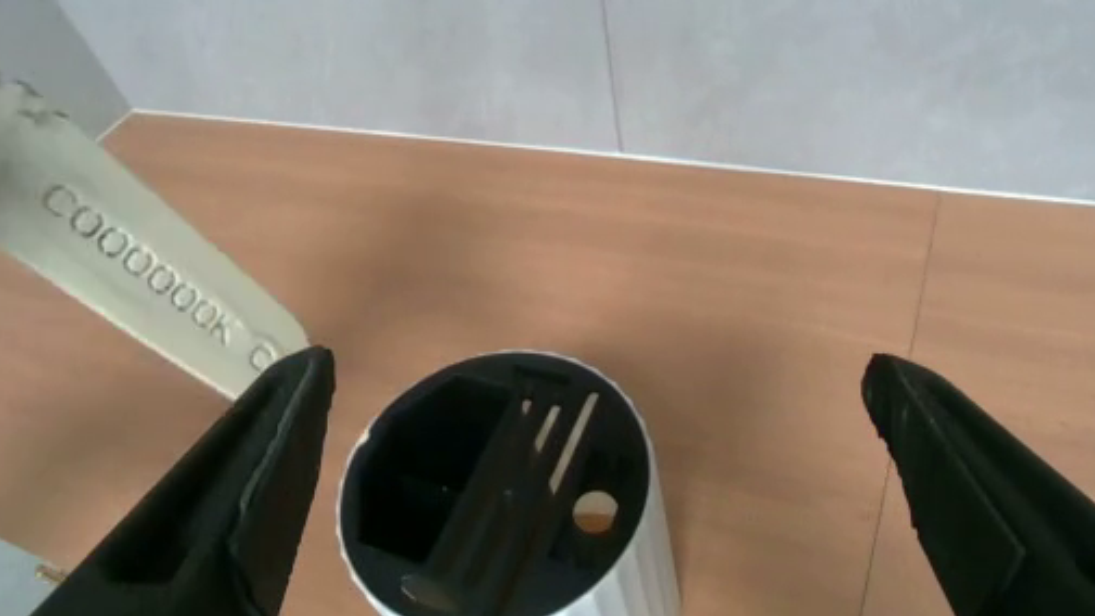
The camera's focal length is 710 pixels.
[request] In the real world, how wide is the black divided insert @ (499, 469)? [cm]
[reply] 14.2
